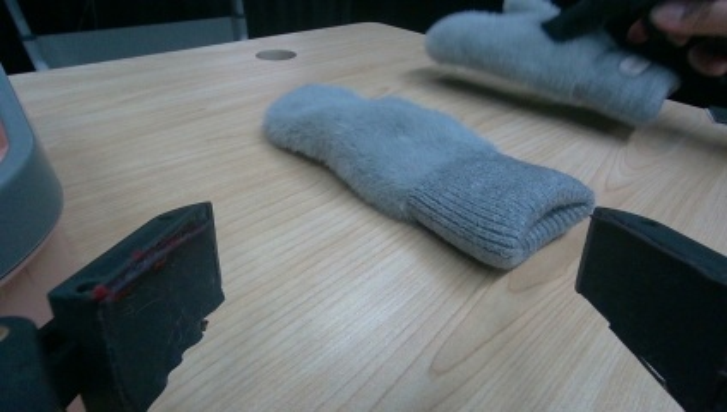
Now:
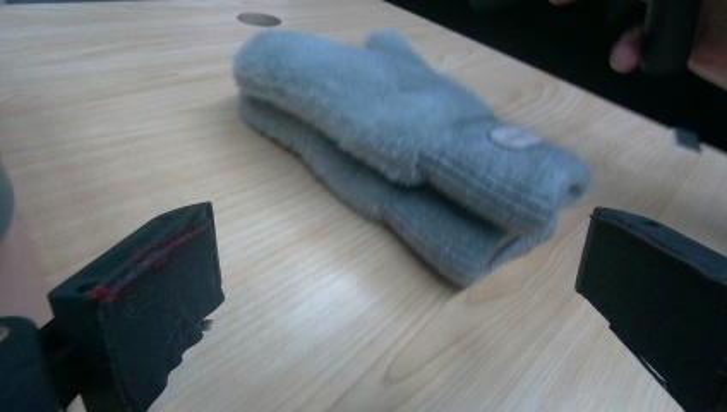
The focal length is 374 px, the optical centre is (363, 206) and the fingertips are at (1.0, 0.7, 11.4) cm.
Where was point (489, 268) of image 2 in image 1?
[528, 253]
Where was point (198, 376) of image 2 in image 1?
[239, 377]
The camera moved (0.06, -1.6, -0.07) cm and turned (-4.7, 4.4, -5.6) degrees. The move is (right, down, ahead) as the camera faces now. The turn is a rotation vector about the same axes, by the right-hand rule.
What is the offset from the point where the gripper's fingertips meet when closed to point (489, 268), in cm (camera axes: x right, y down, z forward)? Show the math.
Same point in image 1: (528, 253)
Lens distortion: small
Without the rotation = (528, 253) rotated by (4.7, -4.4, 5.6) degrees = (490, 235)
Shift in y = 235 − 268 = -33 px
Pixels from centre = 235 − 206 = 29 px
Depth = (focal length × move down − pixels from centre × move ahead) ÷ shift = (374 × (-1.6) − 29 × (-0.07)) ÷ (-33) = (-598.4 − (-2.03)) ÷ (-33) = -596.37 ÷ (-33) = 18.1 cm
Right of the camera = (x − centre x) × depth ÷ focal length = (489 − 363) × 18.1 ÷ 374 = 6.1 cm
Down from the camera = (y − centre y) × depth ÷ focal length = (268 − 206) × 18.1 ÷ 374 = 3.0 cm
From the fingertips = (right, down, depth) − fingertips = (6.1, 3.0, 18.1) − (1.0, 0.7, 11.4) = (5.1, 2.3, 6.7) cm
Would the fingertips close on that exact spot? no
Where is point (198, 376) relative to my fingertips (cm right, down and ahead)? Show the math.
Same point in image 1: (239, 377)
Lens distortion: small
Without the rotation = (239, 377) rotated by (4.7, -4.4, 5.6) degrees = (196, 332)
Shift in y = 332 − 376 = -44 px
Pixels from centre = 332 − 206 = 126 px
Depth = (focal length × move down − pixels from centre × move ahead) ÷ shift = (374 × (-1.6) − 126 × (-0.07)) ÷ (-44) = (-598.4 − (-8.82)) ÷ (-44) = -589.58 ÷ (-44) = 13.4 cm
Right of the camera = (x − centre x) × depth ÷ focal length = (198 − 363) × 13.4 ÷ 374 = -5.9 cm
Down from the camera = (y − centre y) × depth ÷ focal length = (376 − 206) × 13.4 ÷ 374 = 6.1 cm
From the fingertips = (right, down, depth) − fingertips = (-5.9, 6.1, 13.4) − (1.0, 0.7, 11.4) = (-6.9, 5.4, 2.0) cm
Would the fingertips close on that exact spot? no
